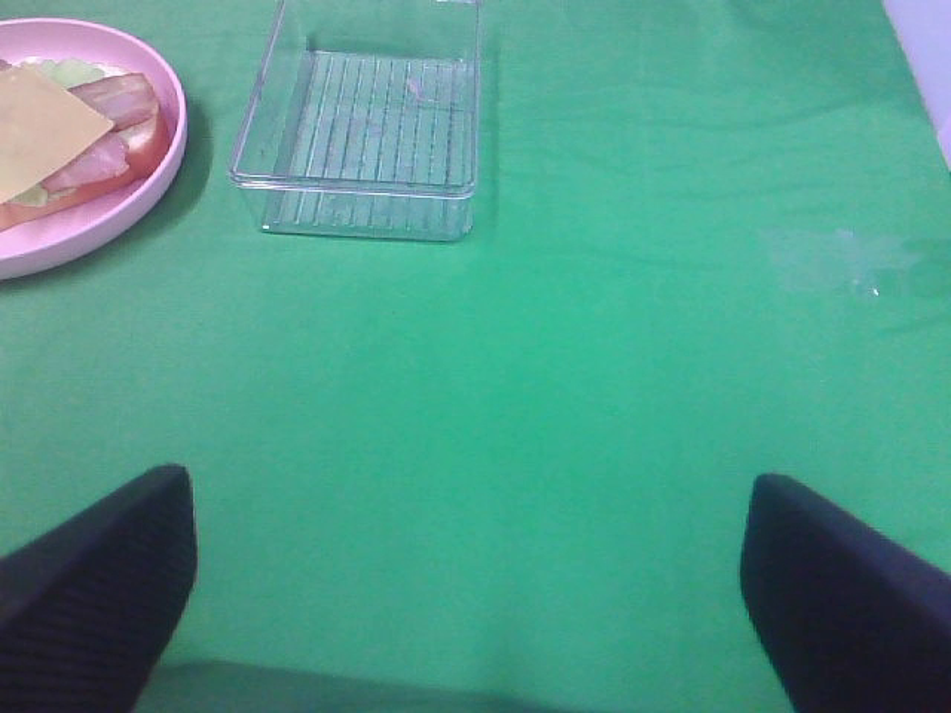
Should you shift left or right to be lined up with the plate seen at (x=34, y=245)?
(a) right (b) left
b
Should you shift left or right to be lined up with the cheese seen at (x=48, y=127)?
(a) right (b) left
b
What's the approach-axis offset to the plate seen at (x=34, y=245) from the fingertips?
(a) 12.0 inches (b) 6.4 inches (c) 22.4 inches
a
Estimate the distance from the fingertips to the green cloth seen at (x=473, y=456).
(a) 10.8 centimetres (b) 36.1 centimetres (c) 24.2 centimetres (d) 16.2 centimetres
c
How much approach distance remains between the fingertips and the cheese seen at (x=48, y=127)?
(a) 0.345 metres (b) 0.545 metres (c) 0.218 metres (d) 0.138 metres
a
